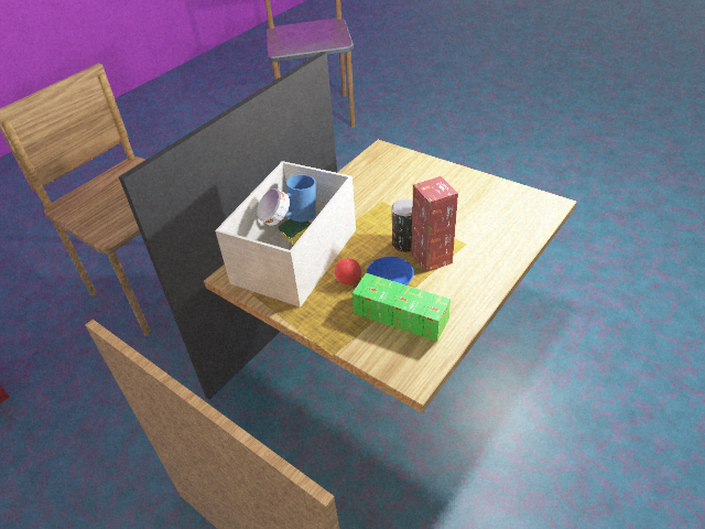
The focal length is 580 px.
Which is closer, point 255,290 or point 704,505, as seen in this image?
point 255,290

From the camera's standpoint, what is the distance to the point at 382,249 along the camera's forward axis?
1.468 m

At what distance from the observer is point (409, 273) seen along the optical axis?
137.7 centimetres

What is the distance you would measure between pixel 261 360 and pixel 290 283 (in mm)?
860

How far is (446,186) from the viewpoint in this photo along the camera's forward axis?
129.2 centimetres

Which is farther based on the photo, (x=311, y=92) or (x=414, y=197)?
(x=311, y=92)

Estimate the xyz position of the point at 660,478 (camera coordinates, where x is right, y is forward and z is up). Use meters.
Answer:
(0.868, 1.705, -0.606)

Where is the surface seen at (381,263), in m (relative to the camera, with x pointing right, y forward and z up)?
(0.070, 1.407, 0.001)

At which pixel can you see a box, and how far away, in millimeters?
(433, 223), 1302 millimeters

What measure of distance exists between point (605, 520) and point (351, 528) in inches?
27.06

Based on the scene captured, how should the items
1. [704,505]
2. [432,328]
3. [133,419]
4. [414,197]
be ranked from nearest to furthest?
[432,328], [414,197], [704,505], [133,419]

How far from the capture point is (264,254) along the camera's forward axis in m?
1.266

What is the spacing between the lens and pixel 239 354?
6.597ft

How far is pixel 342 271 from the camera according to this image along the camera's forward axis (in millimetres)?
1345

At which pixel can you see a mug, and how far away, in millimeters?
(301, 198), 1408 millimeters

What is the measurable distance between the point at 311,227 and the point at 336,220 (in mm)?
132

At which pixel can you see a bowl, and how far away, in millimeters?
(392, 269), 1405 millimeters

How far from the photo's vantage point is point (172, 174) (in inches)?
57.43

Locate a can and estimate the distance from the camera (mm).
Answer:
[273, 206], 1341 mm

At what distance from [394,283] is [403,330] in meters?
0.103

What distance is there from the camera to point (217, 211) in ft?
5.404
